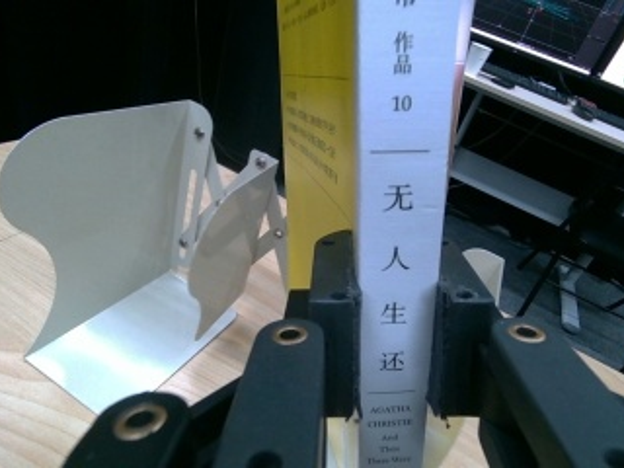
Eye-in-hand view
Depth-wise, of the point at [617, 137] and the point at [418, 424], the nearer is the point at [418, 424].
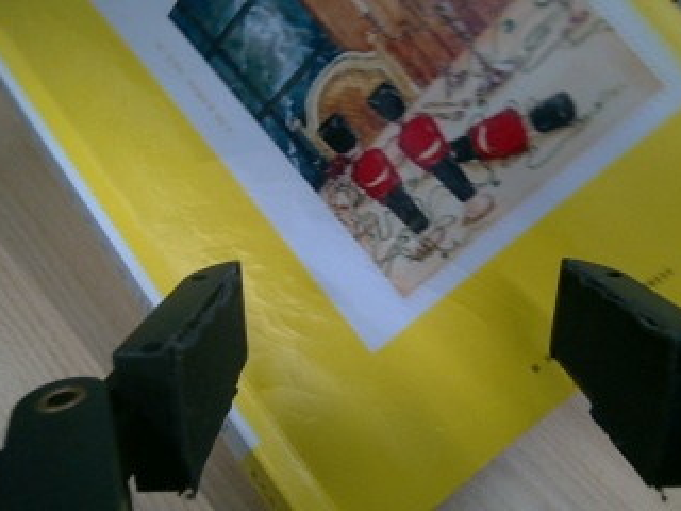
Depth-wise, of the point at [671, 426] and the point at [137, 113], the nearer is the point at [671, 426].
